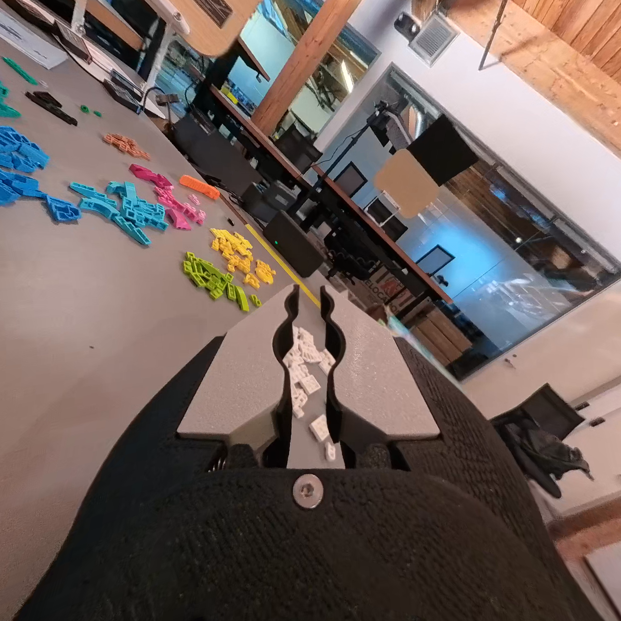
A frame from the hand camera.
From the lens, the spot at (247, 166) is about 597 mm away.
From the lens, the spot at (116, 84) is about 493 mm away.
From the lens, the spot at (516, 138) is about 2999 mm away.
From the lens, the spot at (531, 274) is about 3238 mm away.
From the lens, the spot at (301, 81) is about 2540 mm away.
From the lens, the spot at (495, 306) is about 3414 mm away.
